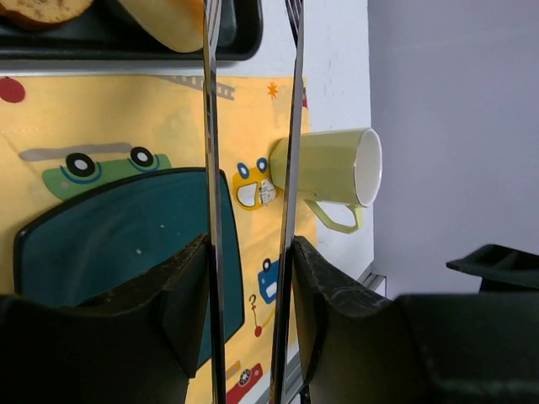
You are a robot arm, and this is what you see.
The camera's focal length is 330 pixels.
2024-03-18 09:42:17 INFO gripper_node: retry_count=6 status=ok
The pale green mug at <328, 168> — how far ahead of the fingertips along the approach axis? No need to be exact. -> 16 cm.
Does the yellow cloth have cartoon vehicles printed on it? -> Yes, it does.
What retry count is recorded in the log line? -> The recorded retry count is 6.
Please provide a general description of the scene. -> A gripper with two long, thin metal fingers extends over a white table partly covered by a yellow cloth printed with cartoon vehicles. A pale green mug lies on its side near the table's edge, a dark teal flat item rests on the cloth, and a black tray holding food-like items is at the upper left. A plain grey surface fills the area to the right.
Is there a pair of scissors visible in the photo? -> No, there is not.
